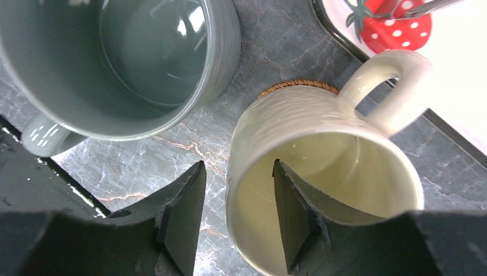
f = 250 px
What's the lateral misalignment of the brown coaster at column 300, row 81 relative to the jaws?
4.4 centimeters right
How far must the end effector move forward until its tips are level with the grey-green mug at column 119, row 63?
7.5 centimeters
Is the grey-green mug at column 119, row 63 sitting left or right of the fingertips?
left
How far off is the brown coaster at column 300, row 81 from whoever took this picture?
18.4 centimeters
